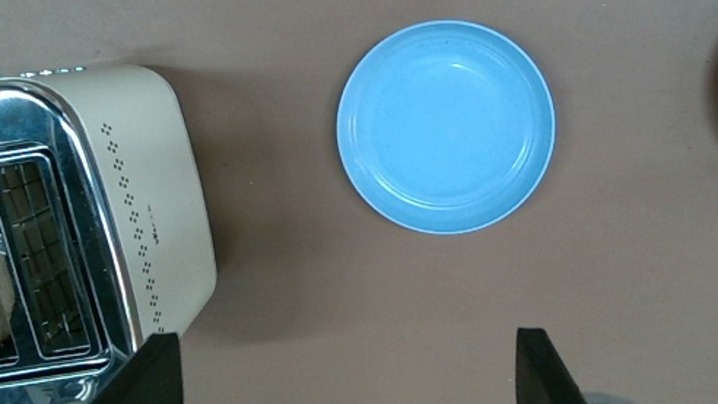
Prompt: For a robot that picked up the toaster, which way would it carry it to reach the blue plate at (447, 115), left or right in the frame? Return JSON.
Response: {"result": "right"}

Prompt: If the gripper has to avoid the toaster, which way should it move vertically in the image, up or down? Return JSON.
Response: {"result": "down"}

